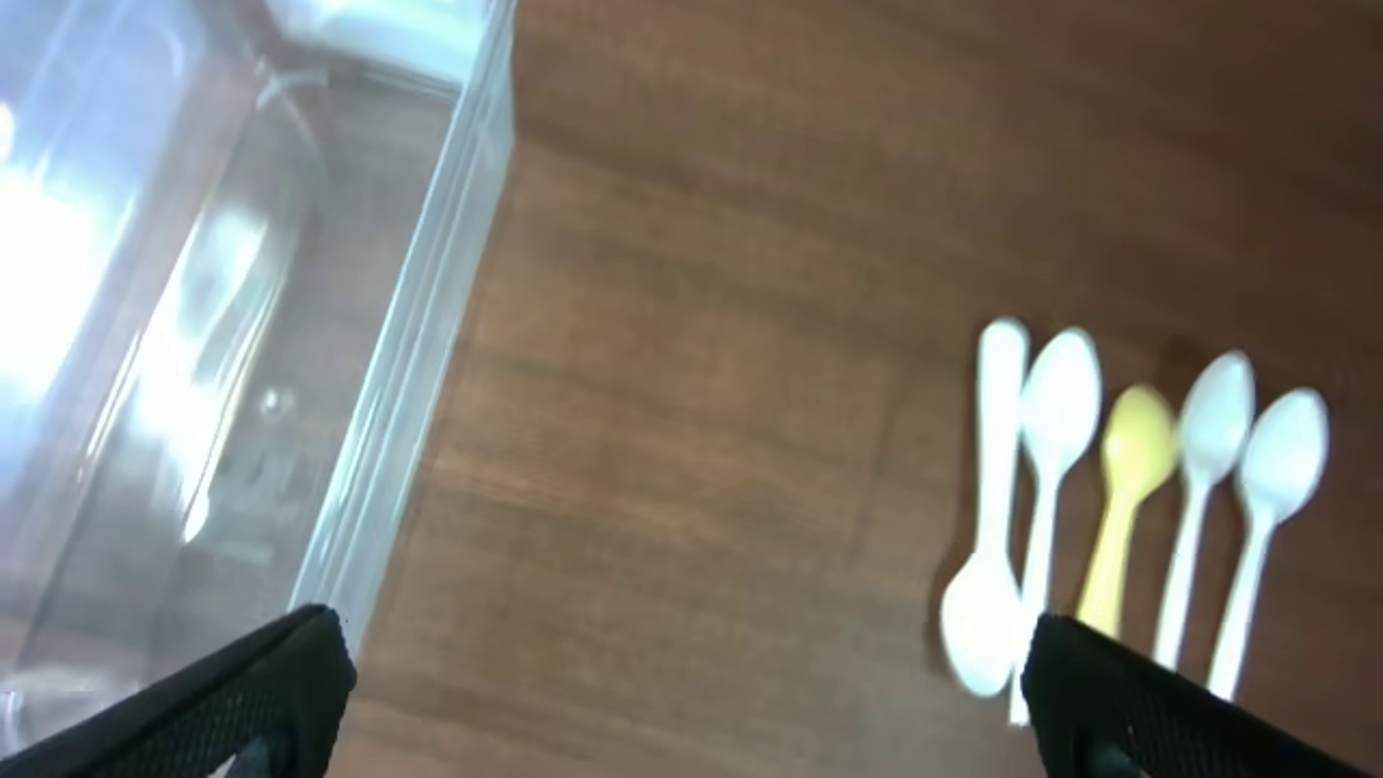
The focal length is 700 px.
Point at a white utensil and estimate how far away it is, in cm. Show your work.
Location: (1217, 411)
Opposite edges: (1158, 620), (1235, 350)
Size in the image = sqrt((1235 - 1158)**2 + (620 - 350)**2) = 281 px
Physical size ~ 12.9 cm
Distance = focal length * physical size / size in the image = 700 * 12.9 / 281 = 32.1 cm
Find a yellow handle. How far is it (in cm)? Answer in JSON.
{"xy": [1103, 597], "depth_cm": 30.3}
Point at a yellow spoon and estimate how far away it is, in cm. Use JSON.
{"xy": [1139, 431], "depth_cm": 31.2}
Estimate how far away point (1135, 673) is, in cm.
7.4
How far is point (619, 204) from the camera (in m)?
0.307
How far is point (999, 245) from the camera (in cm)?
33.3
